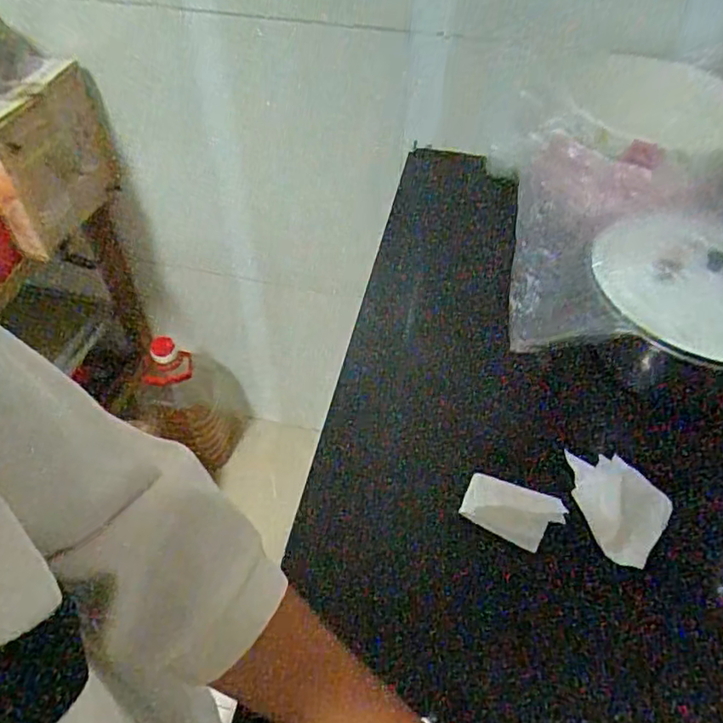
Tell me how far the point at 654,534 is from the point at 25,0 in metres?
1.066

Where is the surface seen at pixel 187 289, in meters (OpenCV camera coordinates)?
(-0.355, -0.147, 1.237)

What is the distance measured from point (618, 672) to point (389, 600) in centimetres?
19.3

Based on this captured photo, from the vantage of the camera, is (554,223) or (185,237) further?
(185,237)

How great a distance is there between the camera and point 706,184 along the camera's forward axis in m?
0.542

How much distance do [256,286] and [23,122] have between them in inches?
18.06

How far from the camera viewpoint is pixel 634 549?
454 mm

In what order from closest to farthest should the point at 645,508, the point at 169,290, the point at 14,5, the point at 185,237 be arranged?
the point at 645,508 → the point at 14,5 → the point at 185,237 → the point at 169,290

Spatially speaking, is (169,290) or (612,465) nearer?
(612,465)

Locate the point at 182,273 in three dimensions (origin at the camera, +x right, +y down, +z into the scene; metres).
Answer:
(-0.355, -0.174, 1.200)

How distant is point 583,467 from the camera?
50.0 cm

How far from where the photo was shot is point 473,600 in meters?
0.481

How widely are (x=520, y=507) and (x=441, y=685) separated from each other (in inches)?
5.98

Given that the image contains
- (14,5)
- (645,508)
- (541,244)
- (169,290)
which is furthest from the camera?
(169,290)

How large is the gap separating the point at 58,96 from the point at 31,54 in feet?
0.266

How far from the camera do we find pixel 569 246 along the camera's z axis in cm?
58.9

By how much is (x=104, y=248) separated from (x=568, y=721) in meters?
0.980

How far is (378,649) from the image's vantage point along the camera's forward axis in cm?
46.8

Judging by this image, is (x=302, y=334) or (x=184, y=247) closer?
(x=184, y=247)

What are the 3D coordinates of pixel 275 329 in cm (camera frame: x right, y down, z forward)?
(-18.3, -6.8, 128.2)

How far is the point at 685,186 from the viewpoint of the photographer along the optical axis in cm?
54.2

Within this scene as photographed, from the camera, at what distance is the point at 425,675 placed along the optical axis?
46.6cm

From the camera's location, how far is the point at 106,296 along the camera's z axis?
1.129m
